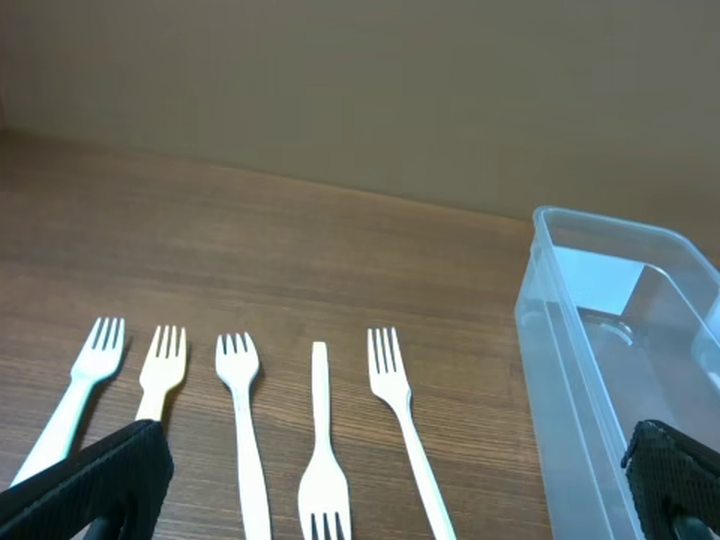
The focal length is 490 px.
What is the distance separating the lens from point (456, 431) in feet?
1.026

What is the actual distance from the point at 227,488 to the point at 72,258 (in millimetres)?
269

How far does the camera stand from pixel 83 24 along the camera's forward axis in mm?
580

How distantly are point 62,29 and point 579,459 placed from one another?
682 mm

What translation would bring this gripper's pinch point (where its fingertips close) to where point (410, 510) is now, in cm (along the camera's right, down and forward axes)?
(2.0, 9.8, 16.9)

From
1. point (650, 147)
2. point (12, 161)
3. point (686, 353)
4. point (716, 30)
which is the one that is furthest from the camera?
point (12, 161)

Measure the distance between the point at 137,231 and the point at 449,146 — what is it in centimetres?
35.4

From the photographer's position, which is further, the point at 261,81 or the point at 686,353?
the point at 261,81

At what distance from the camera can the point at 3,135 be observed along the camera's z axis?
25.07 inches

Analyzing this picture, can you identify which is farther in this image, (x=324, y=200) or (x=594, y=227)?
(x=324, y=200)

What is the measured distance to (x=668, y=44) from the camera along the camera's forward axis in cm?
48.4

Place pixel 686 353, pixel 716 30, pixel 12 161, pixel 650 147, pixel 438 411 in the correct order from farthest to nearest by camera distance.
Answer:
pixel 12 161, pixel 650 147, pixel 716 30, pixel 686 353, pixel 438 411

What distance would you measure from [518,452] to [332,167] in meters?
0.427

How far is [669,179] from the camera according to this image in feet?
1.831

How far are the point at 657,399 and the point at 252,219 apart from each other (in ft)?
1.353

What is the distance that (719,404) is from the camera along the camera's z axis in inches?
14.09

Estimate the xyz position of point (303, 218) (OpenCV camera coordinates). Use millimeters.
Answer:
(-60, -57, 543)

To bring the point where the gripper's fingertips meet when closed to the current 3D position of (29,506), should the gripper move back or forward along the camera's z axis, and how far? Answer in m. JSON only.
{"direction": "back", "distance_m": 0.029}

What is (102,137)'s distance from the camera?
2.140 feet

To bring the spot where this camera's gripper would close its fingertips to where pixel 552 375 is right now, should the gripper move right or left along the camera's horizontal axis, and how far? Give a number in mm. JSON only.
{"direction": "right", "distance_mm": 114}

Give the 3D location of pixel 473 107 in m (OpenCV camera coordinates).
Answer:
(0.132, -0.189, 0.554)

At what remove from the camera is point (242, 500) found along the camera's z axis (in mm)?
260

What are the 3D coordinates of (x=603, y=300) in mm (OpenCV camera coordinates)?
(223, 28, 426)

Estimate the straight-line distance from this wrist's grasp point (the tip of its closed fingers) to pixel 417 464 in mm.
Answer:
212

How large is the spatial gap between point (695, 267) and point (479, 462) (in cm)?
23.7

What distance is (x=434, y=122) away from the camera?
0.572 m

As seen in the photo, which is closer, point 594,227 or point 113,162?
point 594,227
